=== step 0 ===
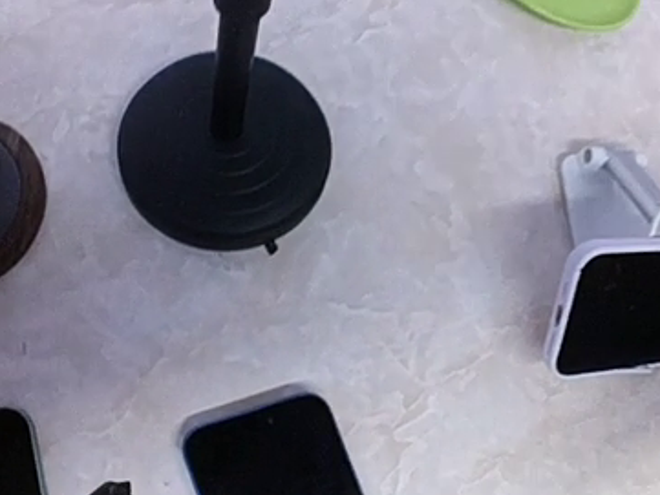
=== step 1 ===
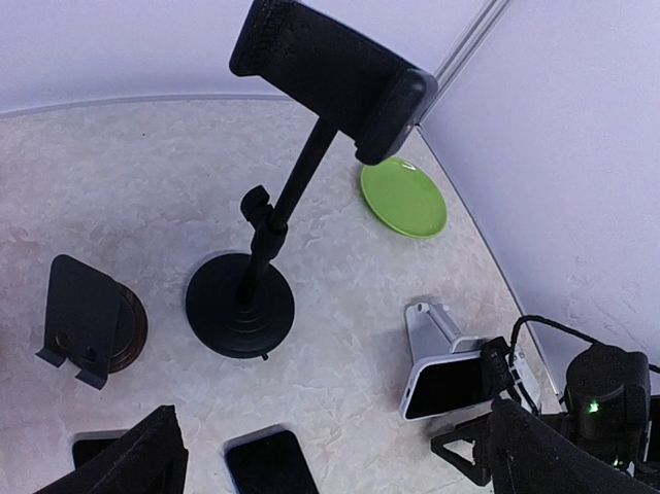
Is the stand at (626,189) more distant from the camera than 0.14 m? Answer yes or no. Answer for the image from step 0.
yes
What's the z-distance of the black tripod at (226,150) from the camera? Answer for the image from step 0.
Measured from the camera, the black tripod at (226,150) is 0.318 m away.
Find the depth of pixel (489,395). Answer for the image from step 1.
Pixel (489,395) is at a depth of 0.339 m.
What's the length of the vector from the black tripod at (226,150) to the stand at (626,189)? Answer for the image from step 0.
The segment joining the black tripod at (226,150) and the stand at (626,189) has a length of 0.216 m.
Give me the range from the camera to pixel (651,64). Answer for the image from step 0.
In camera coordinates, pixel (651,64) has a depth of 0.437 m.
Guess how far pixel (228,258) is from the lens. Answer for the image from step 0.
The distance from the camera to pixel (228,258) is 0.320 m.
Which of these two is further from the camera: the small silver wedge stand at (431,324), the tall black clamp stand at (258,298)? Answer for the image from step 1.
Between the small silver wedge stand at (431,324) and the tall black clamp stand at (258,298), the one lying at greater depth is the small silver wedge stand.
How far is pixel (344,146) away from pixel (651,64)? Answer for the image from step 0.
The 3D distance between pixel (344,146) and pixel (651,64) comes to 0.264 m.
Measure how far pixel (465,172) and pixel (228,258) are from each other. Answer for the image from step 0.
The 3D distance between pixel (465,172) and pixel (228,258) comes to 0.145 m.
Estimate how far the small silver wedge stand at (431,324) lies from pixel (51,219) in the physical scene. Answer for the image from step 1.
The distance from pixel (51,219) to the small silver wedge stand at (431,324) is 0.455 m.
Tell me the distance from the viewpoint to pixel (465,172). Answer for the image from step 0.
From the lens, pixel (465,172) is about 0.365 m away.
